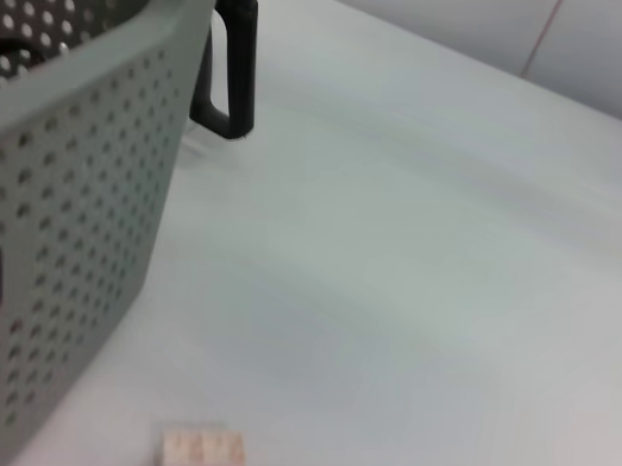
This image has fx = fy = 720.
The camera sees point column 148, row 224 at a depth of 29 cm.
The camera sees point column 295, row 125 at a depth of 53 cm.
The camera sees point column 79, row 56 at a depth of 18 cm.
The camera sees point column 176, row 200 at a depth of 42 cm.
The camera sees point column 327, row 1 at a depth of 77 cm.
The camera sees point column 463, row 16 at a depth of 77 cm.
